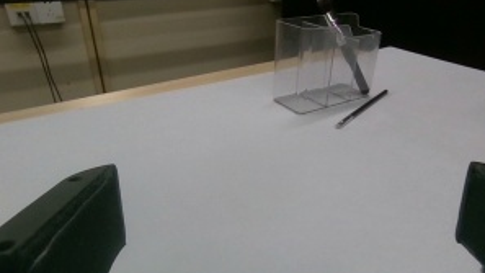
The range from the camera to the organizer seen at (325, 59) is 40.6 centimetres.
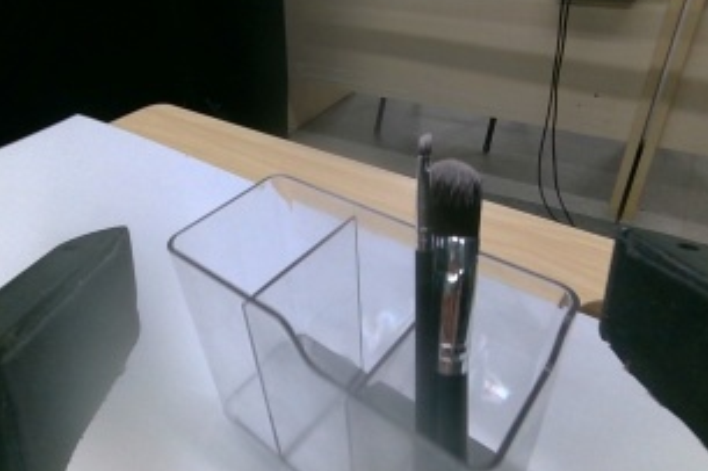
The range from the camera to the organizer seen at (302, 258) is 17.8 centimetres.
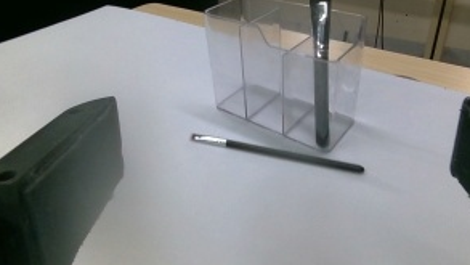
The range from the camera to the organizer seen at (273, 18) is 31.5 centimetres.
